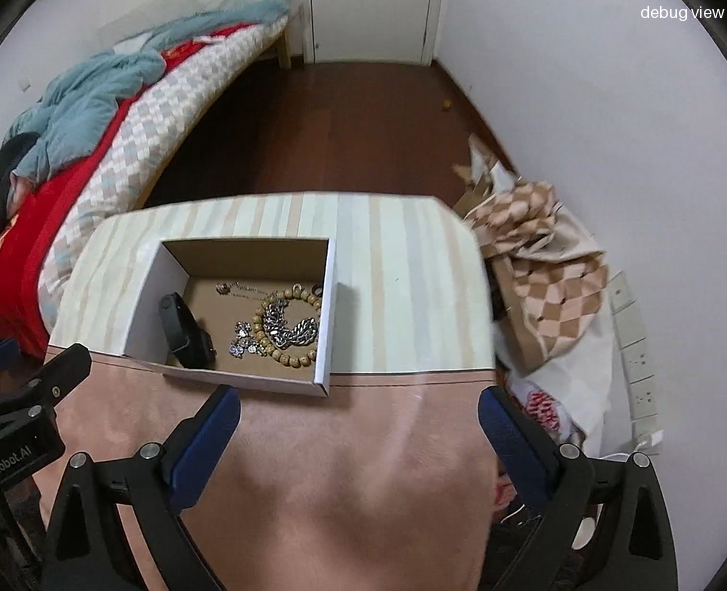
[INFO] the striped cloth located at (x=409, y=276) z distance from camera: 308 mm
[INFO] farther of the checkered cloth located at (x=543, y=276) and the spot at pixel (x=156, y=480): the checkered cloth located at (x=543, y=276)
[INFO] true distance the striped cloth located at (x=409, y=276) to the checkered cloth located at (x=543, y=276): 491 mm
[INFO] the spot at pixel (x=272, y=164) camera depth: 1044 mm
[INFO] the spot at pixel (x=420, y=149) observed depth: 1127 mm
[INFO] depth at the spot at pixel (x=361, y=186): 998 mm
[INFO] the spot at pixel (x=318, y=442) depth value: 232 mm
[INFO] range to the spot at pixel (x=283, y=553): 179 mm
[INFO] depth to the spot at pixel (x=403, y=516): 203 mm
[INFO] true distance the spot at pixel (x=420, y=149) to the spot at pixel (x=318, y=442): 1199 mm
